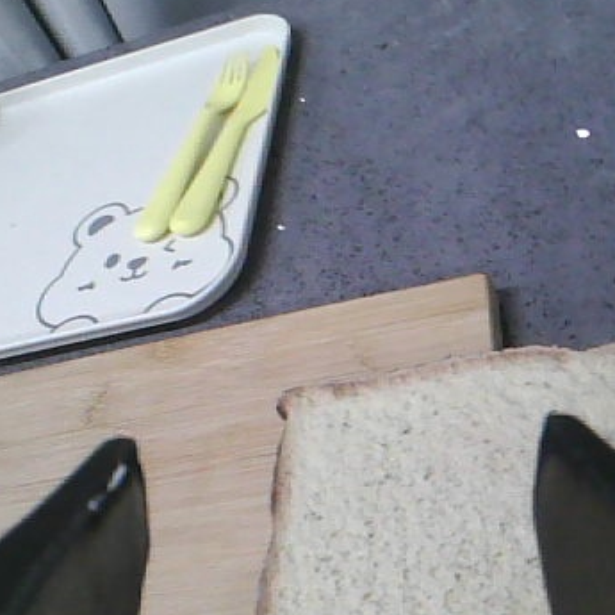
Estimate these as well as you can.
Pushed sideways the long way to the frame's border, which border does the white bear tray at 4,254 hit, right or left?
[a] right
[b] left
a
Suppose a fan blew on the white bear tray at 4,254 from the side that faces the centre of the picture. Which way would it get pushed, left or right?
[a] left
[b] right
a
